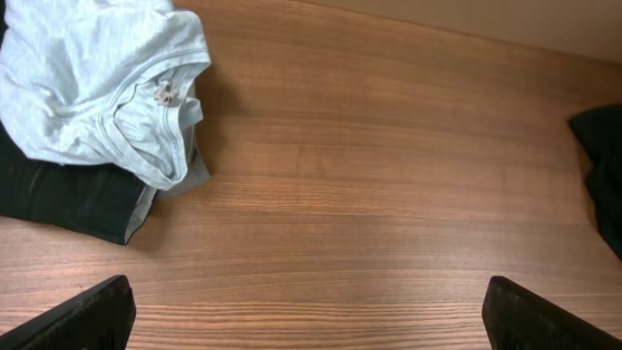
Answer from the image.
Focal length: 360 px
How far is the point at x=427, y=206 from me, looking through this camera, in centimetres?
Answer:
57.2 centimetres
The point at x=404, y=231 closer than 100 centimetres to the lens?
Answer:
yes
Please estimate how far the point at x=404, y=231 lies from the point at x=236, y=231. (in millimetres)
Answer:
248 millimetres
